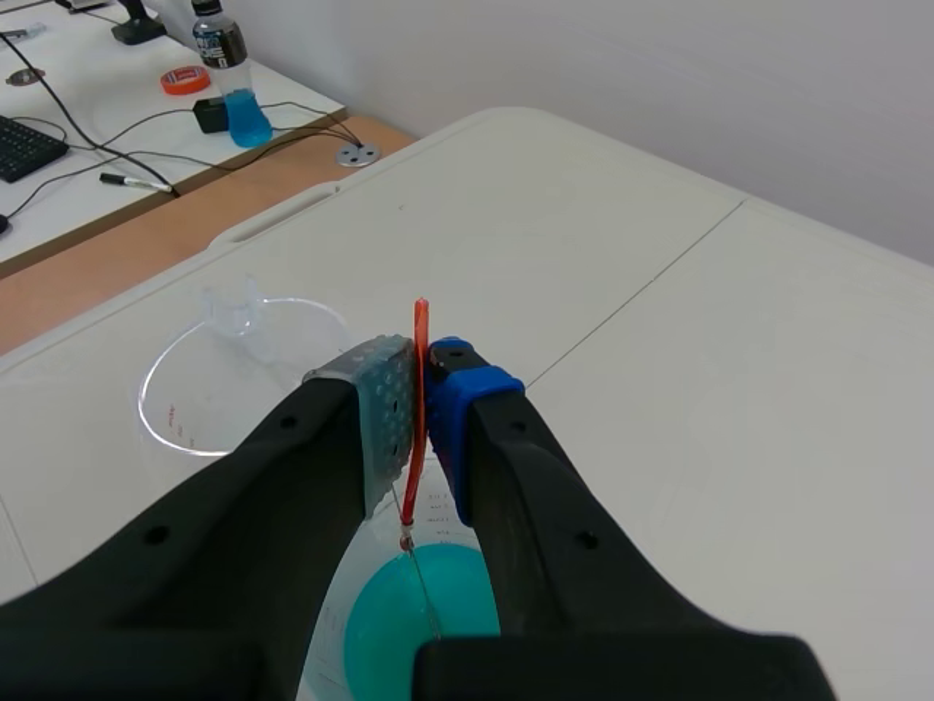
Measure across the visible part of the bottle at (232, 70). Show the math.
Physical size: about 5.9 cm
Edges: (212, 77), (248, 65)
Apparent size = sqrt((248 - 212)^2 + (77 - 65)^2) = 38 px
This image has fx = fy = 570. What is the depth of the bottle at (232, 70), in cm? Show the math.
Distance = focal length * physical size / apparent size = 570 * 5.9 / 38 = 88.5 cm
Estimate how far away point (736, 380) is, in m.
0.349
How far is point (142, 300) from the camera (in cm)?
40.9
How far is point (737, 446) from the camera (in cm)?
32.0
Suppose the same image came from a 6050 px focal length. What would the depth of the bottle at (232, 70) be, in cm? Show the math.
Distance = focal length * physical size / apparent size = 6050 * 5.9 / 38 = 939.3 cm
